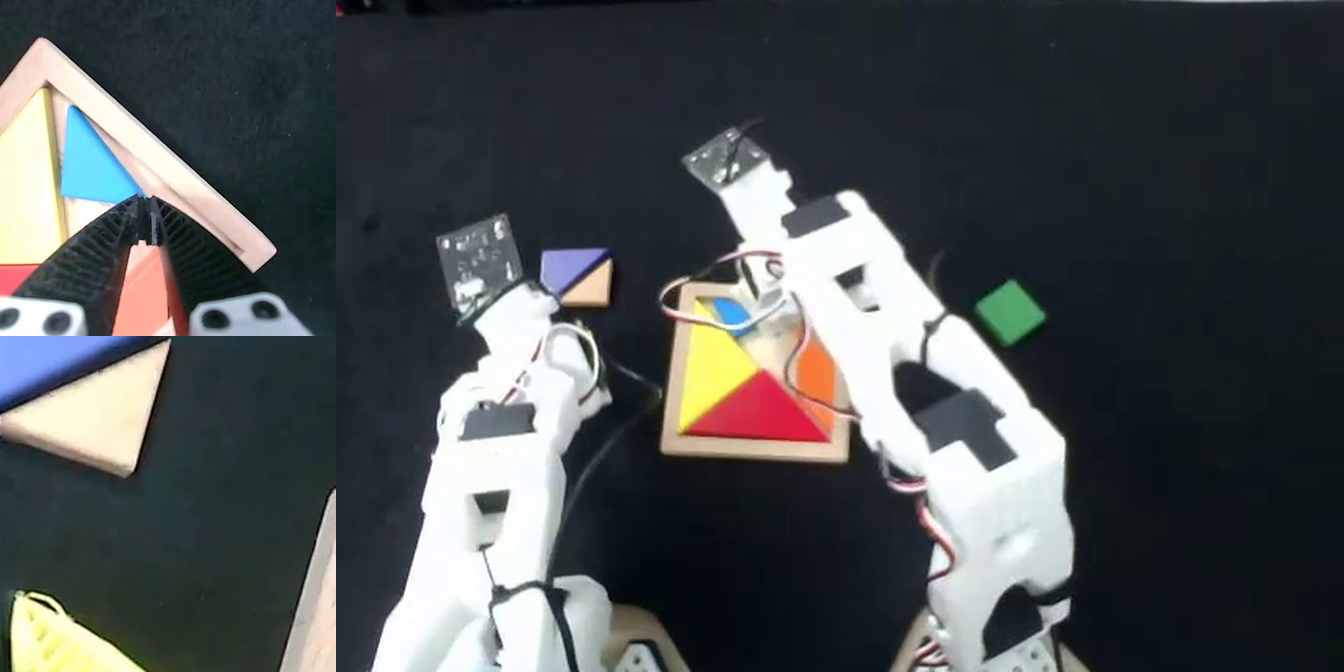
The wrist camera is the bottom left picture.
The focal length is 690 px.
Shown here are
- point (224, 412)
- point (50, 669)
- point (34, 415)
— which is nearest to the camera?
point (50, 669)

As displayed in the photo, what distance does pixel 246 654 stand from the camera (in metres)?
0.174

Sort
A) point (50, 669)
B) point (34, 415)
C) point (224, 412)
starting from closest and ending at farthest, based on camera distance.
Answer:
point (50, 669) → point (34, 415) → point (224, 412)

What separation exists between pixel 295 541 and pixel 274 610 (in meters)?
0.019

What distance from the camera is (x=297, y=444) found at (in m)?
0.190

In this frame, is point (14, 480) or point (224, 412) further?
point (224, 412)

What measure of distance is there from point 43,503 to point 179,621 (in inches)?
1.72

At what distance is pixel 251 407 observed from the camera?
189 mm

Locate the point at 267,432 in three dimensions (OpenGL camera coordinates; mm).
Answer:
(25, 19, -188)

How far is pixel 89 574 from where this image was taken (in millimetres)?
166

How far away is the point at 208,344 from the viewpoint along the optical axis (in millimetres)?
189

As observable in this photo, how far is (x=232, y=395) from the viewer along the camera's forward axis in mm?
188

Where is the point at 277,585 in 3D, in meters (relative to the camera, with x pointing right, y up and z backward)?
(0.027, -0.020, -0.180)

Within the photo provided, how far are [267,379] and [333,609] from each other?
0.203 feet

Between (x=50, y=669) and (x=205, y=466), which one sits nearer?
(x=50, y=669)

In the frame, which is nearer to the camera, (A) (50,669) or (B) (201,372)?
(A) (50,669)

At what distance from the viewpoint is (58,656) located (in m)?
0.114

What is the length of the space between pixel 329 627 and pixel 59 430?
79mm

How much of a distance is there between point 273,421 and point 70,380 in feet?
0.180

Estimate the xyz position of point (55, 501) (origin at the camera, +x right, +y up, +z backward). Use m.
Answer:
(-0.027, 0.001, -0.167)

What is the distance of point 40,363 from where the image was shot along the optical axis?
16.6cm

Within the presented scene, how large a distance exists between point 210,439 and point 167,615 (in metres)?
0.047

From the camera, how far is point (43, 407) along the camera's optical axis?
0.541ft
